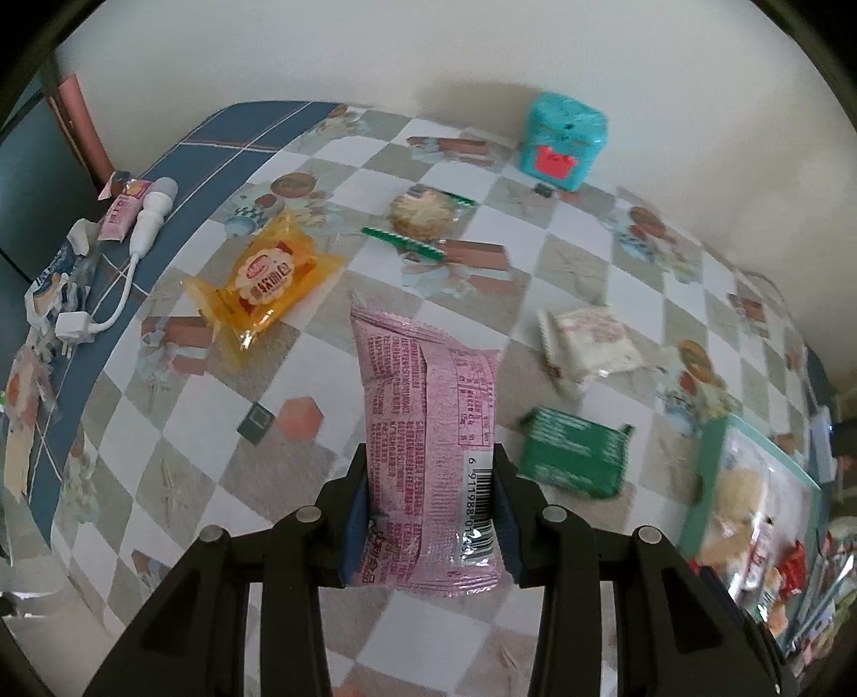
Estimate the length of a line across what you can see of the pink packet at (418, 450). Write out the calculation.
Physical size ~ 3.8 cm
Edge pixels: (367, 450), (492, 450)
Apparent size = 492 - 367 = 125 px
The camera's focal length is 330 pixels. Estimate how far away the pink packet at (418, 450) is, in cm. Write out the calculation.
Distance = focal length * physical size / apparent size = 330 * 3.8 / 125 = 10.0 cm
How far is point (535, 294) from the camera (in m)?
0.24
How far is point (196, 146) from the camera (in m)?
0.32
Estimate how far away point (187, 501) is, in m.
0.17
